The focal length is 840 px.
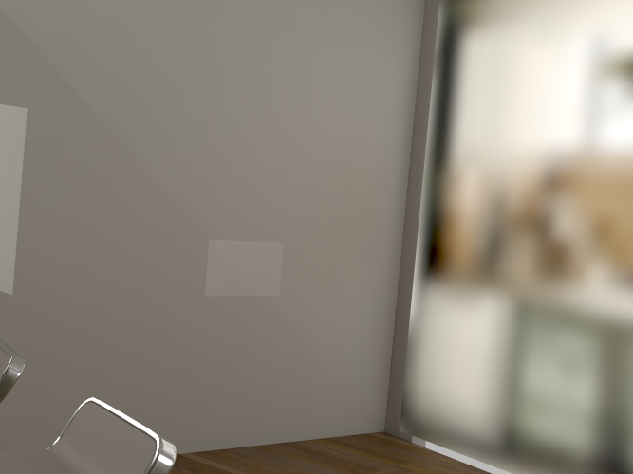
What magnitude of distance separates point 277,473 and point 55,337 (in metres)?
1.26

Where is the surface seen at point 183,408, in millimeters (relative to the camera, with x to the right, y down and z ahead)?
(-683, 884, 4412)

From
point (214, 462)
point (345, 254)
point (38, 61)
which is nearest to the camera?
point (38, 61)

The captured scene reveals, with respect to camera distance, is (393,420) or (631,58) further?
(393,420)

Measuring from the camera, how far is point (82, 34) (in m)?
3.96

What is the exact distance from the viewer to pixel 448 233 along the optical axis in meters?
4.87

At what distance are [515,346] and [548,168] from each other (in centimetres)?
95

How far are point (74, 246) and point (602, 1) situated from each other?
9.27 feet

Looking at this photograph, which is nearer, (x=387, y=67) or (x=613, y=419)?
(x=613, y=419)

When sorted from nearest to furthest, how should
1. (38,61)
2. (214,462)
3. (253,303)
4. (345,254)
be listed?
(38,61) < (214,462) < (253,303) < (345,254)

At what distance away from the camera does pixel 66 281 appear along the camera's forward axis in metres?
4.01

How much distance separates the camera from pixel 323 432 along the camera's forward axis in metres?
4.96

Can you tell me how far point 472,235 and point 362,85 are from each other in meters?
1.10

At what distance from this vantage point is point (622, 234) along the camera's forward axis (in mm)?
3928

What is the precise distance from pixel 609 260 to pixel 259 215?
6.03ft

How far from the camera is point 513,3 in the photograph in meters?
4.56

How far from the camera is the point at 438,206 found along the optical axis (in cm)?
494

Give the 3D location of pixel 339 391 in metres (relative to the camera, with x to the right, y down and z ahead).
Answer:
(0.14, 0.91, 5.01)

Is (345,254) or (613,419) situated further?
(345,254)

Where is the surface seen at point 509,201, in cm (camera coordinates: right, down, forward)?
(104, -19, 451)

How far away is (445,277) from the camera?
16.0ft

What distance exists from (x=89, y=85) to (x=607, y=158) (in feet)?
8.20

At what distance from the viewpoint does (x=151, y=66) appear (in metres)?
4.17
